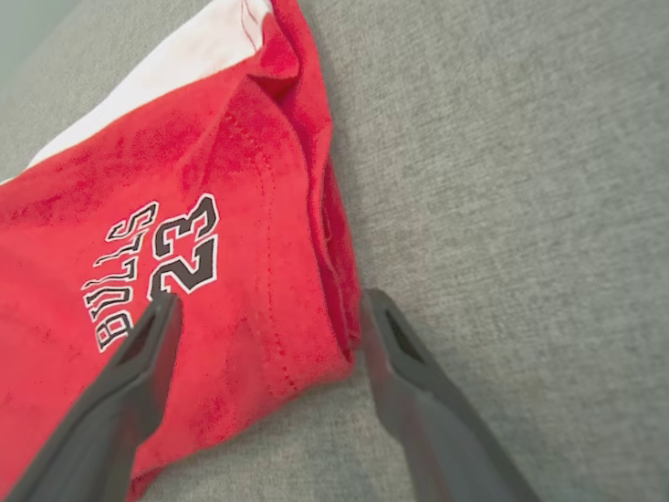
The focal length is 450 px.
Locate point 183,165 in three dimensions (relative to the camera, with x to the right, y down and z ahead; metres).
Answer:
(-0.050, -0.029, 0.147)

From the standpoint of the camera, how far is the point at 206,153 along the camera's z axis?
0.443 feet

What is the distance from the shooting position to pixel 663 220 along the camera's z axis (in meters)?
0.092

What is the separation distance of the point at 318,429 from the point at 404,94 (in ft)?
0.296

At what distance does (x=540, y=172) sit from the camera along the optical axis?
104 millimetres

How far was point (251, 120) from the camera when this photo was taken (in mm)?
128

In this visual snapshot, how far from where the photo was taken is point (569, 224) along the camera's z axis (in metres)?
0.099

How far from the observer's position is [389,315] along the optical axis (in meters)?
0.095

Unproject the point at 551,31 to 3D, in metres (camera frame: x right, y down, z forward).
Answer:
(0.048, -0.050, 0.112)

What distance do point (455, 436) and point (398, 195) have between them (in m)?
0.063

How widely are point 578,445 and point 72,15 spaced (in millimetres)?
376

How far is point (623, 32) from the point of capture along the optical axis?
0.105 metres

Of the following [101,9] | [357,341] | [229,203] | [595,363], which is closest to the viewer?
[595,363]

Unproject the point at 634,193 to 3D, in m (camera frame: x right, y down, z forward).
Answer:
(0.056, -0.011, 0.095)

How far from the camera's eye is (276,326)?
0.112 meters

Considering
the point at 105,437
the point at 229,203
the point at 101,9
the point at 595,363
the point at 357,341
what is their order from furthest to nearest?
the point at 101,9, the point at 229,203, the point at 357,341, the point at 595,363, the point at 105,437

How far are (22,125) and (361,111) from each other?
0.865 feet

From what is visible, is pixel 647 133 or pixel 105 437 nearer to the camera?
pixel 105 437

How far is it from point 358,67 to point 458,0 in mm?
30

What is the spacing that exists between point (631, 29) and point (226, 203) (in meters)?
0.102

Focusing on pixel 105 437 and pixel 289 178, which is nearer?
pixel 105 437

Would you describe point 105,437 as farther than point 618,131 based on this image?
No

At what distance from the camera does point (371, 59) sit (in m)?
0.135
